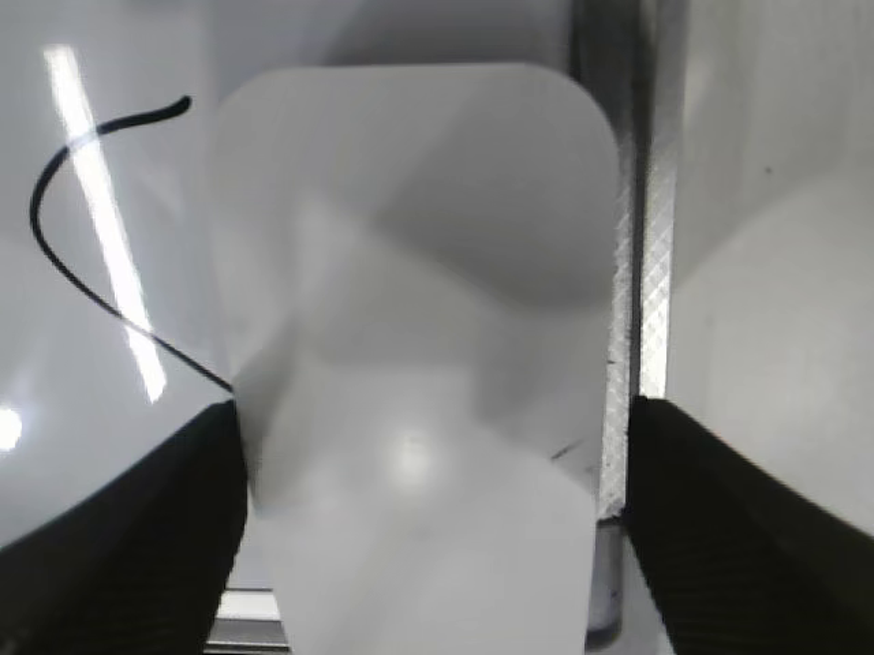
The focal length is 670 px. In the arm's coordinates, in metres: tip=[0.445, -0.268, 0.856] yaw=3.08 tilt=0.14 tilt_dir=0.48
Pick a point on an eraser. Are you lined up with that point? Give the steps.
Eraser: at (410, 315)
Spot straight below the gripper: (433, 443)
Error right in the picture ~ -0.002 m
Error up in the picture ~ 0.032 m
Picture right, in the arm's axes = (cos(yaw), sin(yaw)) = (cos(3.08), sin(3.08)) = (-0.998, 0.062)
Picture up, in the arm's axes = (-sin(yaw), cos(yaw)) = (-0.062, -0.998)
Move = error right * picture right + error up * picture up = -0.002 * (-0.998, 0.062) + 0.032 * (-0.062, -0.998) = (0.000, -0.032) m
New position = tip + move = (0.445, -0.268) + (0.000, -0.032) = (0.445, -0.300) m
Length of the move = sqrt(0.000**2 + (-0.032)**2) = 0.032 m
Lined up (within 0.02 m)? 0.032 >= 0.02, so no
